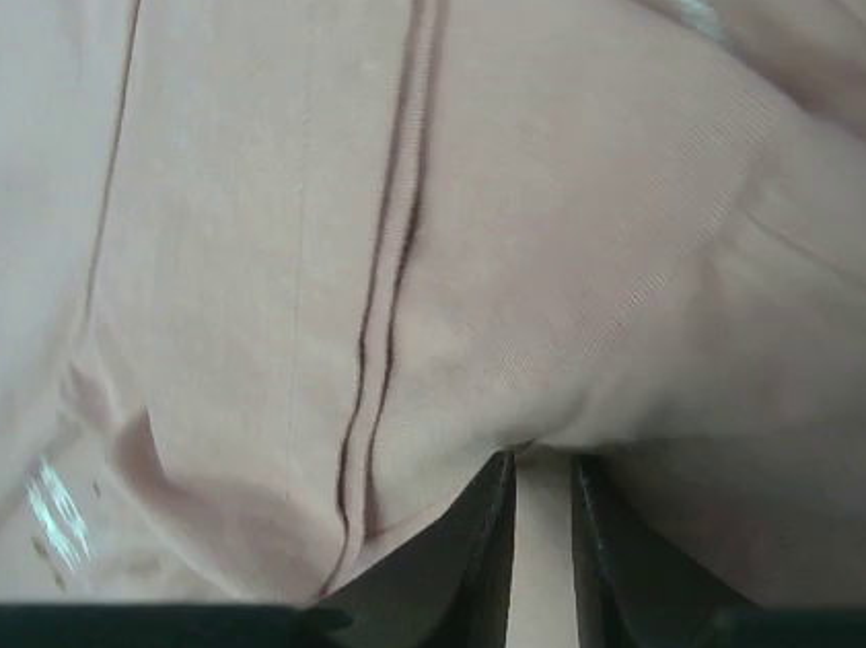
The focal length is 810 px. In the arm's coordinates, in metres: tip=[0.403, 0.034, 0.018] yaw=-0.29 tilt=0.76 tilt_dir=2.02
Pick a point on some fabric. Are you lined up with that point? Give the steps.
Fabric: at (770, 182)
Where the gripper would land if lowered vertically: (552, 462)
Gap right in the picture ≈ 0.036 m
Gap up in the picture ≈ 0.055 m
Picture right, in the arm's axes = (cos(yaw), sin(yaw)) = (cos(-0.29), sin(-0.29)) = (0.958, -0.286)
Picture up, in the arm's axes = (-sin(yaw), cos(yaw)) = (0.286, 0.958)
Move = gap right * picture right + gap up * picture up = 0.036 * (0.958, -0.286) + 0.055 * (0.286, 0.958) = (0.050, 0.042) m
New position = tip + move = (0.403, 0.034) + (0.050, 0.042) = (0.453, 0.076) m
Length of the move = sqrt(0.050^2 + 0.042^2) = 0.065 m
Lined up (within 0.02 m)? 0.065 >= 0.02, so no
